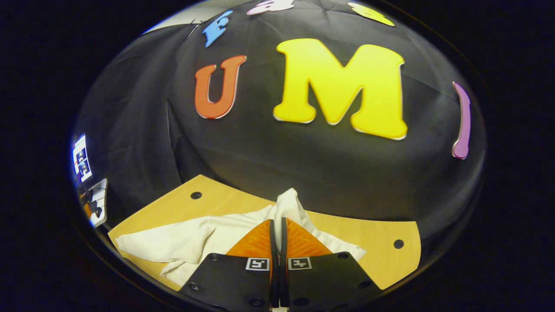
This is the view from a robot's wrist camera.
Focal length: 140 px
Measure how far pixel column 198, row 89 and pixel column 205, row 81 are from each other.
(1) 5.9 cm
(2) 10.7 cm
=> 1
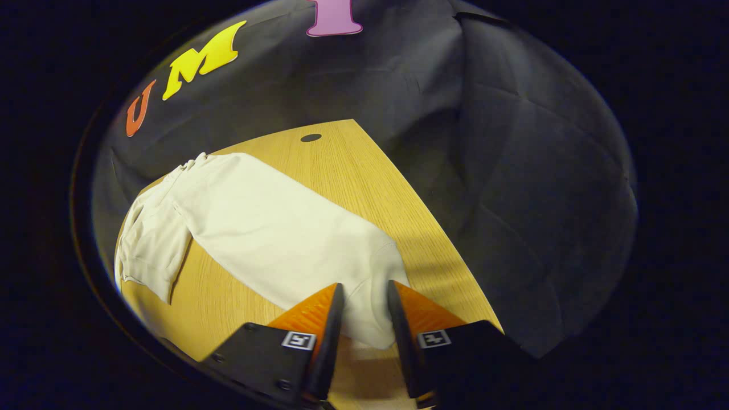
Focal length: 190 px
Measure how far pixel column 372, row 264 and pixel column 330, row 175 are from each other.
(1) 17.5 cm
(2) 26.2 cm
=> 1
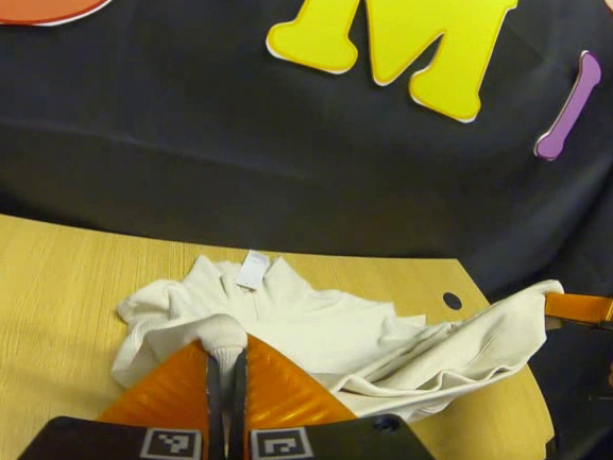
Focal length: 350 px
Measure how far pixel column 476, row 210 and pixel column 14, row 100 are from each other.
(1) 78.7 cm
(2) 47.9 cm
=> 1
